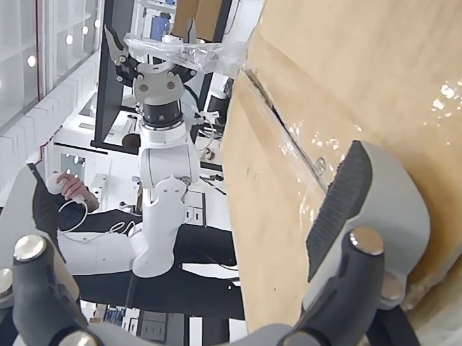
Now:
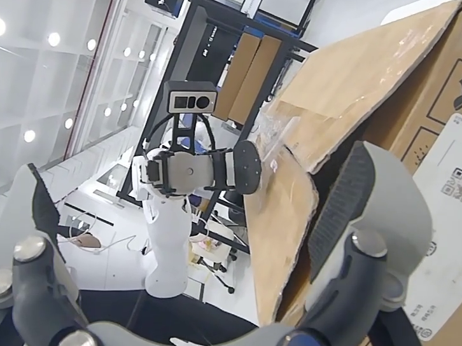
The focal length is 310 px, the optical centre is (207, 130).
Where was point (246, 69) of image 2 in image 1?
out of view
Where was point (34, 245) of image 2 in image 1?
on the gripper
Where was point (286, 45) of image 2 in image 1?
out of view
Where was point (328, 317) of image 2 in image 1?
on the gripper
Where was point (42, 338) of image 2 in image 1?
on the gripper
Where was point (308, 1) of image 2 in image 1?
out of view
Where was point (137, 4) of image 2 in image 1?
out of view
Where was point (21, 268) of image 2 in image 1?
on the gripper
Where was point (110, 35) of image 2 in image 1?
out of view
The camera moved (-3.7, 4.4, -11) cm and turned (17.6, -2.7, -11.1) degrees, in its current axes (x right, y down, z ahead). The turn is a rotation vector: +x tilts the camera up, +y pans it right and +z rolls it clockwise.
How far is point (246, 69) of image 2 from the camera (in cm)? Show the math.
Same point in image 1: out of view, so can't triangulate
Depth by eye ≈ 103.4 cm
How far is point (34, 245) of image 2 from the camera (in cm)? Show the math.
Same point in image 1: it moves with the camera, so can't triangulate
Depth by eye ≈ 7.7 cm
